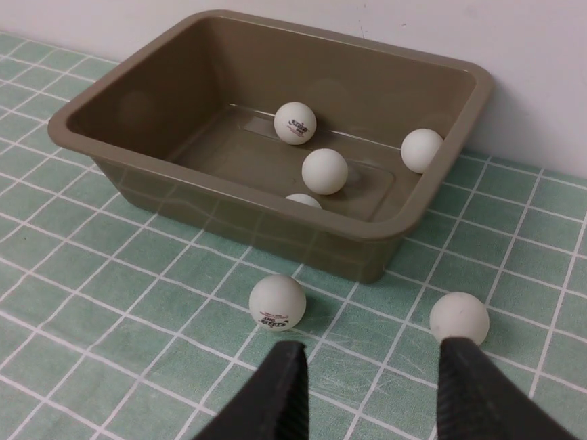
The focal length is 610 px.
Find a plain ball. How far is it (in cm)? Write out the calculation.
Pixel: (459, 312)
Edge pixels: (429, 315), (489, 320)
Apparent span = √((489 - 429)² + (320 - 315)²) = 60 px
True span ≈ 4.0 cm
Distance = focal length · true span / apparent span = 610 · 4.0 / 60 = 40.7 cm
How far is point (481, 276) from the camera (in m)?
0.479
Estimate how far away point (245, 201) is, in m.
0.413
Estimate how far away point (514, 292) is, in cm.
46.7
